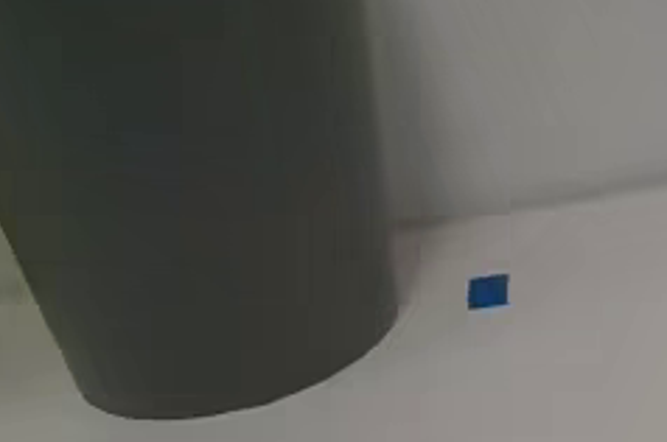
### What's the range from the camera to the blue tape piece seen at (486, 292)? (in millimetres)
515

